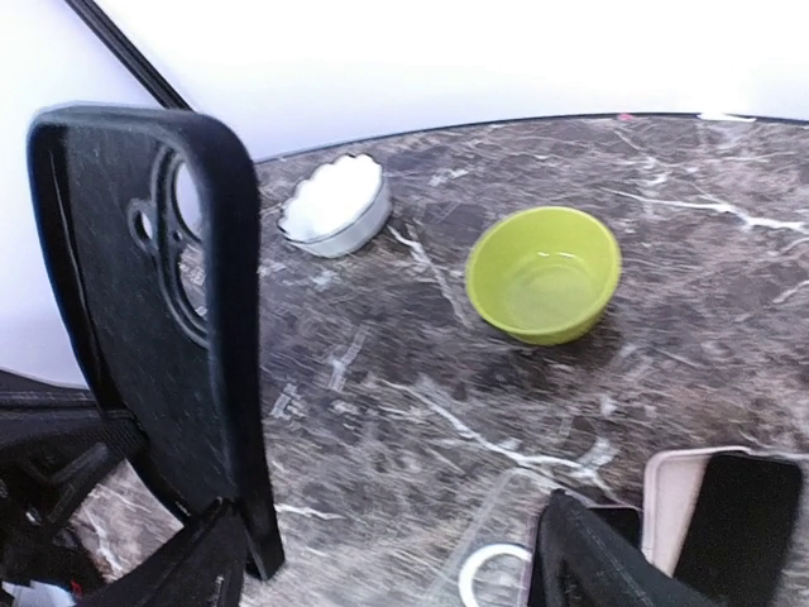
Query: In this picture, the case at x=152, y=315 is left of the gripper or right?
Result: left
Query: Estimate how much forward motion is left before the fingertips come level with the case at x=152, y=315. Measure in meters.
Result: 0.017 m
